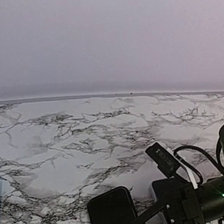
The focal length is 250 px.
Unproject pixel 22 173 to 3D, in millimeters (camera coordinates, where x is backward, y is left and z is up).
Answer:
(-431, 168, -113)

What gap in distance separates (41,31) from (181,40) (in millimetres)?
363

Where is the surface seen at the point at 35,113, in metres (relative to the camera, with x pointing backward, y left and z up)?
(-0.561, 0.179, -0.003)

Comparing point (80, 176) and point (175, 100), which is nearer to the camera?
point (80, 176)

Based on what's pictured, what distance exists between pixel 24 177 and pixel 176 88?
0.51 m

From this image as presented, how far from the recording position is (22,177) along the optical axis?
0.42 m

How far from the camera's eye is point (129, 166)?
0.48 meters

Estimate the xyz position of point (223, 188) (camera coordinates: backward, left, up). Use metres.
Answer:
(-0.299, -0.151, -0.101)

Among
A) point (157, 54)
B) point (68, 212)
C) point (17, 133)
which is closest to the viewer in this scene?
point (68, 212)

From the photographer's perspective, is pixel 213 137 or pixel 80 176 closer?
pixel 80 176

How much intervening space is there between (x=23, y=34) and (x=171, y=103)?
425 mm

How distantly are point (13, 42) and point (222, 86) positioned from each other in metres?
0.66

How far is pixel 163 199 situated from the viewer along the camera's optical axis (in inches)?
12.62

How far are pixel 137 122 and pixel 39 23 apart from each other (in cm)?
32.2

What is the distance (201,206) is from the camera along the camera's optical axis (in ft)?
0.98

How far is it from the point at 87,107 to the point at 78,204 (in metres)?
0.26

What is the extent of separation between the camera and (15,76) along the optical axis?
1.884 feet

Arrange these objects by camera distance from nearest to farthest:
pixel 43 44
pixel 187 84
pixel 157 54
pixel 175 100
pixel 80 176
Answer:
pixel 80 176, pixel 43 44, pixel 157 54, pixel 175 100, pixel 187 84

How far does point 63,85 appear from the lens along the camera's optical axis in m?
0.63

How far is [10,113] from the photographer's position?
0.55 m

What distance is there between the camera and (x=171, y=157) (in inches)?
13.68

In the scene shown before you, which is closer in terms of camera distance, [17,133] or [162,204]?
[162,204]

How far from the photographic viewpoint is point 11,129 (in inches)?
20.16
